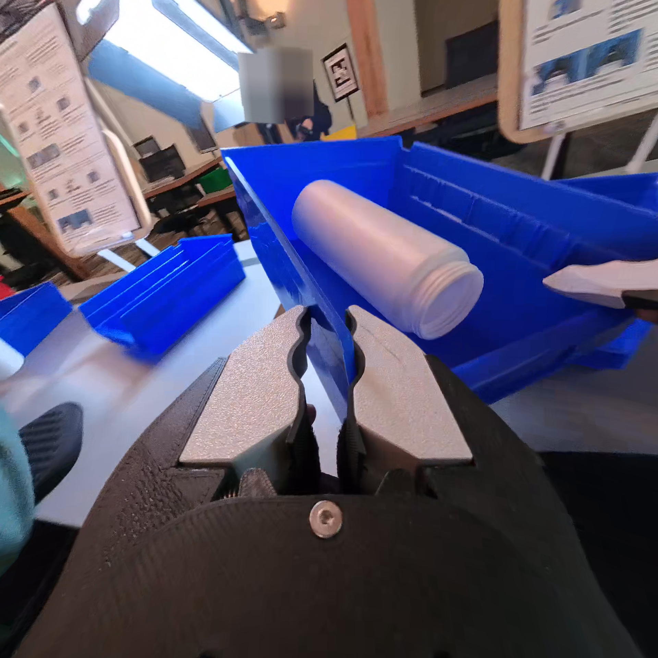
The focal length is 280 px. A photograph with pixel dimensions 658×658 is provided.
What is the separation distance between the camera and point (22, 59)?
612 mm

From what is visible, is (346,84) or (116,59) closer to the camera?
(116,59)

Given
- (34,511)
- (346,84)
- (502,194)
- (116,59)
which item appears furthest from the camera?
(346,84)

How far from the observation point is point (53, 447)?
0.398 m

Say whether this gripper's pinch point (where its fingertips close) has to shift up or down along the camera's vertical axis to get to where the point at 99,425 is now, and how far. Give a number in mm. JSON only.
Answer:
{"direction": "down", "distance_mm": 161}

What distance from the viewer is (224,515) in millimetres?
50

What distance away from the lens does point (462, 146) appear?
1.697 m

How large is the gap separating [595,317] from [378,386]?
17.2 cm

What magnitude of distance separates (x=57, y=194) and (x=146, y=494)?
999 millimetres

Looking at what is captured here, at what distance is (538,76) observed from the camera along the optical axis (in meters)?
0.422

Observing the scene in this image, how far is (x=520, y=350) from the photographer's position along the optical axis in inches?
5.83

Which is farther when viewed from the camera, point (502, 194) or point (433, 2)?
point (433, 2)

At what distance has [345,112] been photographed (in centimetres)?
262.3

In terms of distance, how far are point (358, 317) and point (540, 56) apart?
1.916 ft

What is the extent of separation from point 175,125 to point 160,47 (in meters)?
4.915

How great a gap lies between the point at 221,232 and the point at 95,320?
2449 millimetres

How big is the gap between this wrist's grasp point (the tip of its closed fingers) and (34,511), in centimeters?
48.5

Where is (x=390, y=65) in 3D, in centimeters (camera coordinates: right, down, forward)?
(101.7, -438.4, 458.9)

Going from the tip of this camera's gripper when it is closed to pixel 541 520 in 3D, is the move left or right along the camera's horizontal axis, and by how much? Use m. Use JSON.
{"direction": "right", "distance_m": 0.041}

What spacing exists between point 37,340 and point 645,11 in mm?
1387

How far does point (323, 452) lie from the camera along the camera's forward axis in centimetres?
31.6

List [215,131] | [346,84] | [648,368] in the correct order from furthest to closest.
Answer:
1. [346,84]
2. [215,131]
3. [648,368]

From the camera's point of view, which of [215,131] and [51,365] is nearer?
[51,365]

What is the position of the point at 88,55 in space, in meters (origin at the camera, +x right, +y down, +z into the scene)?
(-0.469, -0.533, 0.539)

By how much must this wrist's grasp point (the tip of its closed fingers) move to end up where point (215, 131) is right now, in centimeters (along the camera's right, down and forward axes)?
(-29.9, -51.2, 58.4)

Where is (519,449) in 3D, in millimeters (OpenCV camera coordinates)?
(45, 28, 65)

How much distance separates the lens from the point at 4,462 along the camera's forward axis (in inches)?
13.83
